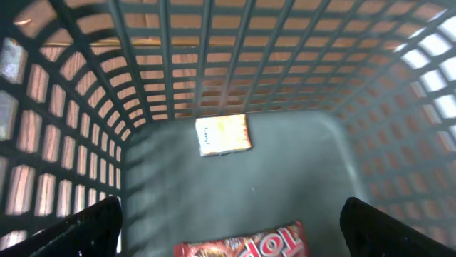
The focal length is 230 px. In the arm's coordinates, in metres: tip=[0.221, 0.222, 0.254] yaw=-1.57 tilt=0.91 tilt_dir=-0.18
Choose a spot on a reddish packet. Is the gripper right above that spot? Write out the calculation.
Reddish packet: at (279, 242)
Going straight down, the gripper lands at: (186, 227)
Gap right in the image: about 0.119 m
Gap up in the image: about -0.016 m
Image right, in the arm's axes = (cos(yaw), sin(yaw)) = (cos(-1.57), sin(-1.57)) = (0.001, -1.000)
Image up, in the arm's axes = (-sin(yaw), cos(yaw)) = (1.000, 0.001)
Move = gap right * image right + gap up * image up = 0.119 * (0.001, -1.000) + (-0.016) * (1.000, 0.001) = (-0.016, -0.119) m
New position = tip + move = (0.221, 0.222) + (-0.016, -0.119) = (0.205, 0.103) m
Distance to move = sqrt((-0.016)^2 + (-0.119)^2) = 0.120 m
Lined up (within 0.02 m)? 0.120 >= 0.02, so no
